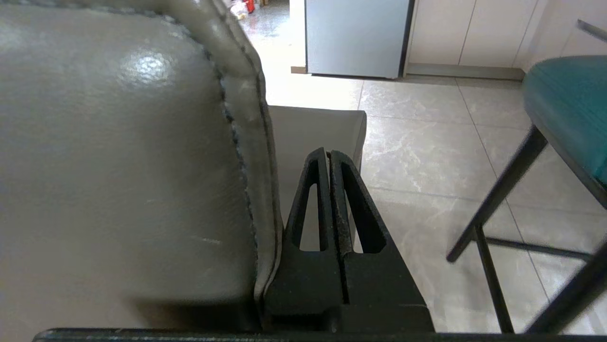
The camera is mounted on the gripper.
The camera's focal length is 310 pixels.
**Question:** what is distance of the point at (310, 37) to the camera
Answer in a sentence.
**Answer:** Along the camera's viewing axis, the point at (310, 37) is 208.0 centimeters out.

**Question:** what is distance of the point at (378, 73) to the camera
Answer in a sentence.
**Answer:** Along the camera's viewing axis, the point at (378, 73) is 207.7 centimeters out.

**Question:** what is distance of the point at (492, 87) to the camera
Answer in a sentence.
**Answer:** Along the camera's viewing axis, the point at (492, 87) is 192.9 centimeters out.

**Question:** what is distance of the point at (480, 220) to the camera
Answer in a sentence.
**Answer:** Along the camera's viewing axis, the point at (480, 220) is 78.8 centimeters out.

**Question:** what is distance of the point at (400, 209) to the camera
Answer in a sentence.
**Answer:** Along the camera's viewing axis, the point at (400, 209) is 110.7 centimeters out.

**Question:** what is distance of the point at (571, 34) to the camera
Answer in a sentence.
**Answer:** Along the camera's viewing axis, the point at (571, 34) is 163.9 centimeters out.

